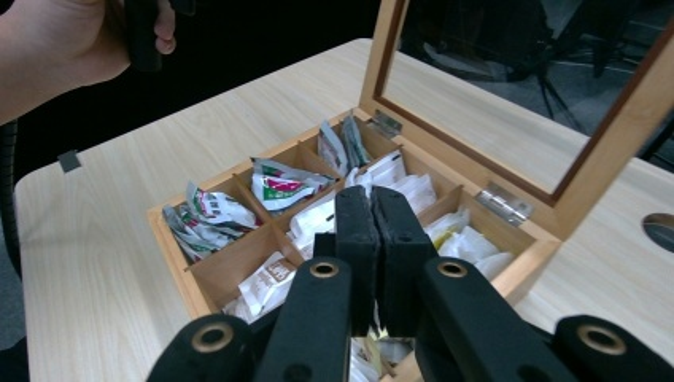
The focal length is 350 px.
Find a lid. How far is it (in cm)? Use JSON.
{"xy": [511, 148], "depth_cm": 26.0}
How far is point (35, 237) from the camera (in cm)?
37.9
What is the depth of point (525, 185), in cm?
25.3
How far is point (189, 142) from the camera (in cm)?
47.6
